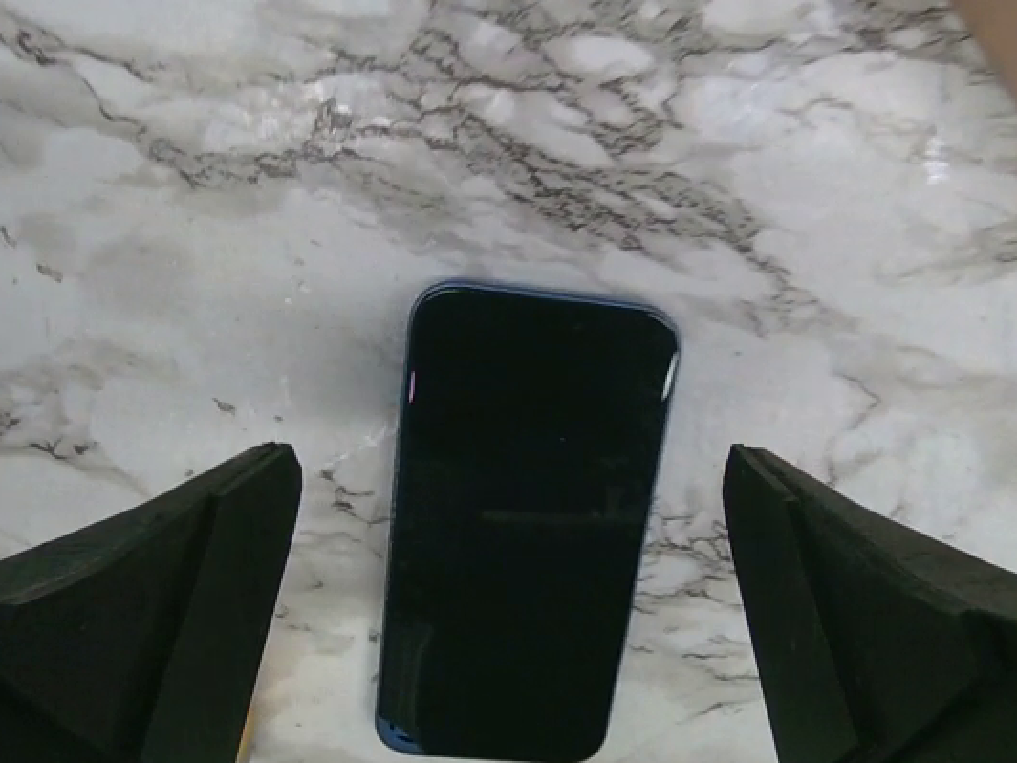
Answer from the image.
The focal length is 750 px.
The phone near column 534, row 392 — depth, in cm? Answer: 19.7 cm
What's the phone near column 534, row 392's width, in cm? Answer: 7.0 cm
